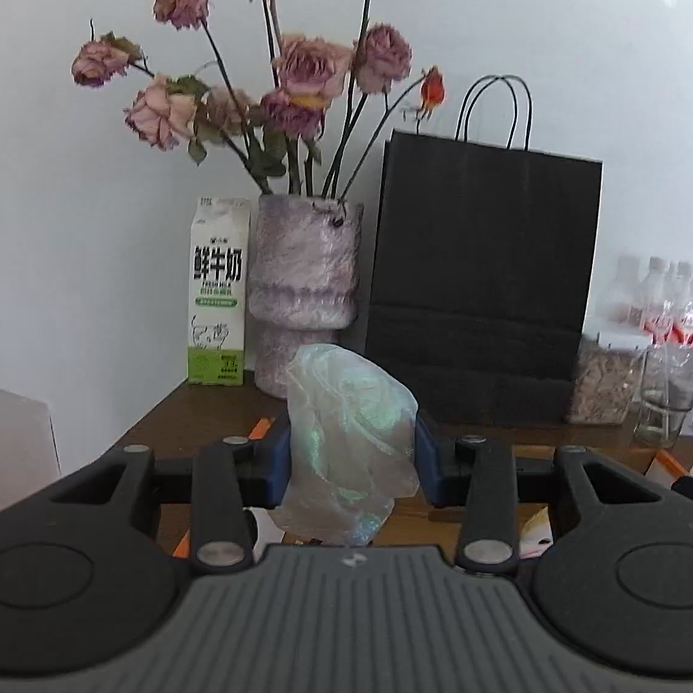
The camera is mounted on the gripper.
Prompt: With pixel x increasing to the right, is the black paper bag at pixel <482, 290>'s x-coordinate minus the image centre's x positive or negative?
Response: positive

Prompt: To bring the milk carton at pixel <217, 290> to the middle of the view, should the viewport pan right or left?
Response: left

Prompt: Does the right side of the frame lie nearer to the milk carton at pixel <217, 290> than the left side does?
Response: no

